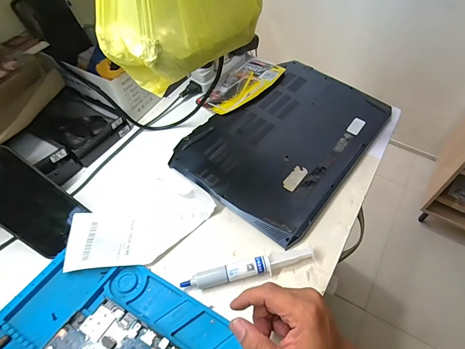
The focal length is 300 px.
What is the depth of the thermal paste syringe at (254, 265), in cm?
38.8
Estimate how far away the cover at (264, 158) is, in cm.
53.0
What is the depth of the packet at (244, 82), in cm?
59.9
